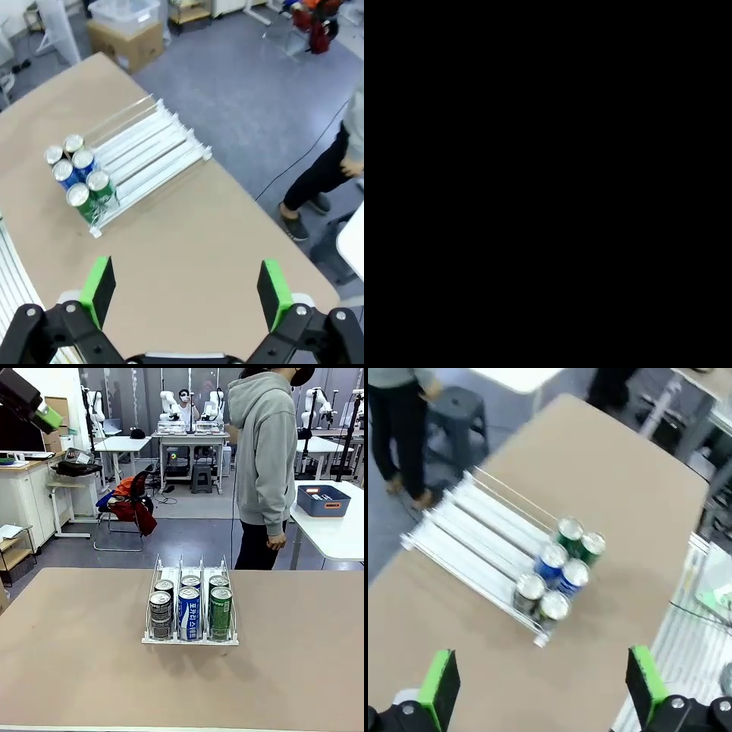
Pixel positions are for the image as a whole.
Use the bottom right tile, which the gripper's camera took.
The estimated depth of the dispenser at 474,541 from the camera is 72cm.
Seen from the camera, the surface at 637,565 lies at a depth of 80cm.
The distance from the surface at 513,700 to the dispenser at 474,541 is 36cm.
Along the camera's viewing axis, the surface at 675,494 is 95cm out.
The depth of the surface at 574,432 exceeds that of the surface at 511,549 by 23cm.
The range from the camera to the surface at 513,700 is 60cm.
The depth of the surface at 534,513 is 79cm.
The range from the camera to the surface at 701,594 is 96cm.
